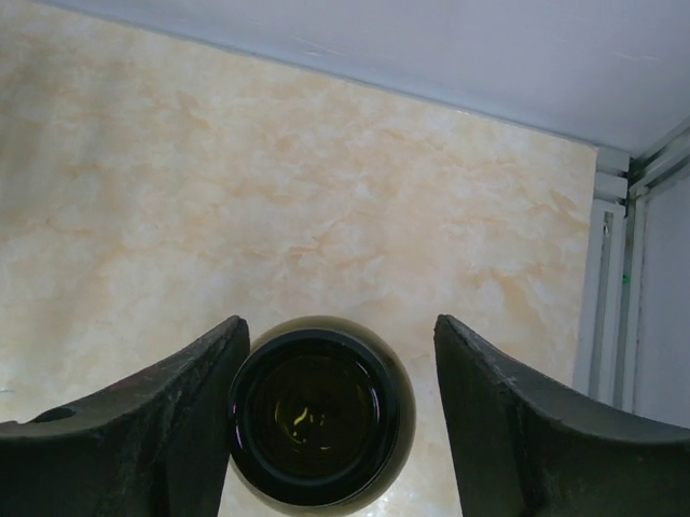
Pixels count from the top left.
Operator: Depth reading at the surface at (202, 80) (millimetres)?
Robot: Approx. 433mm
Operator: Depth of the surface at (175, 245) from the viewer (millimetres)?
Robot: Approx. 383mm
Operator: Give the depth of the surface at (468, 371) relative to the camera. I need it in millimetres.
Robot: Approx. 110mm
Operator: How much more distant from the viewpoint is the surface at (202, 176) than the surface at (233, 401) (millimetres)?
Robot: Approx. 275mm
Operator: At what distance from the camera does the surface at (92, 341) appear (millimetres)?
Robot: Approx. 356mm
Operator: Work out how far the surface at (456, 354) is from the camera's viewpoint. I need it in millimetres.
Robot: Approx. 121mm
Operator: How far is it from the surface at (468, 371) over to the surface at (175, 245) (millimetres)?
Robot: Approx. 323mm
